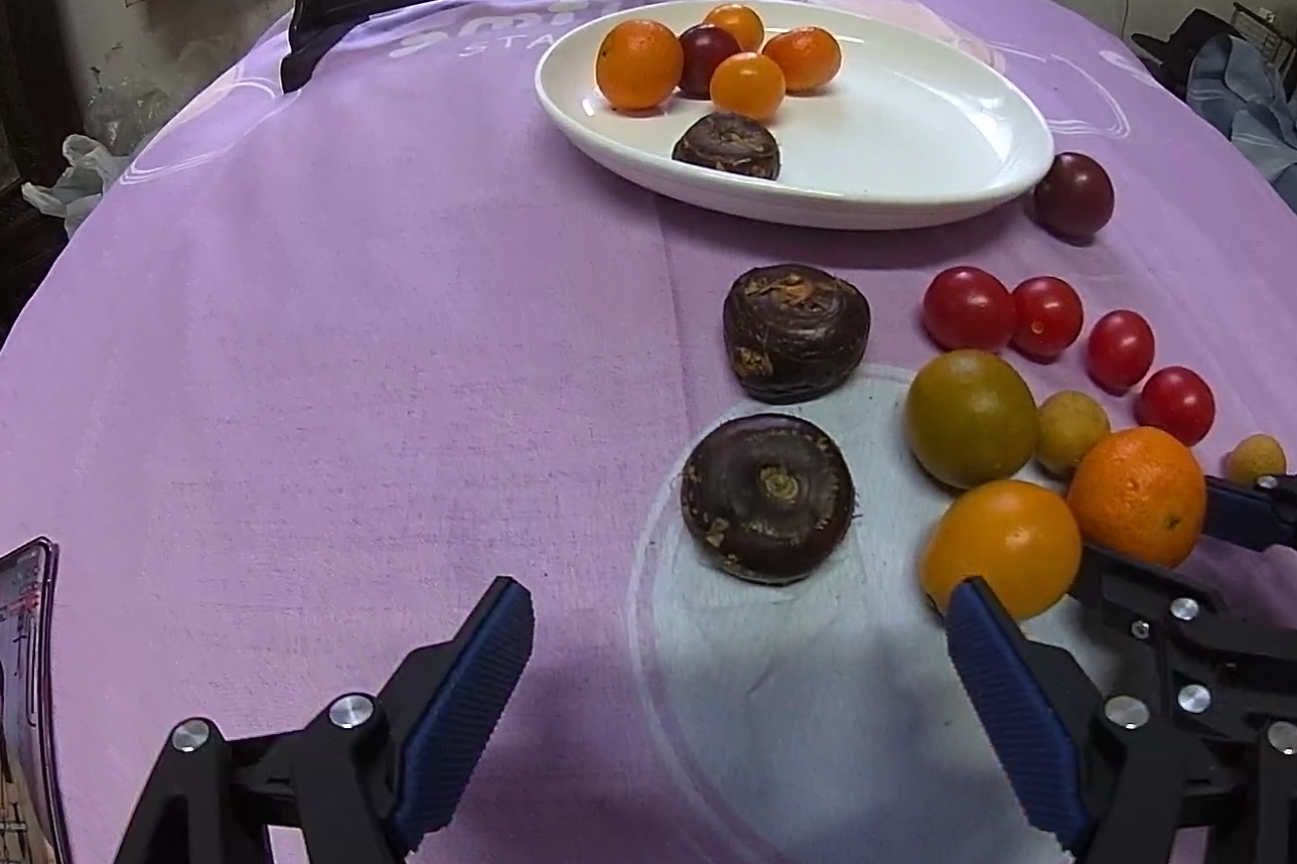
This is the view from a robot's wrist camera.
If a spotlight crossed the photo starting at the left edge, would it light the white oval plate at <917, 137> after or before lighting the centre?
Answer: After.
Would someone who claims the white oval plate at <917, 137> lies left of the image centre be mistaken?
Answer: Yes.
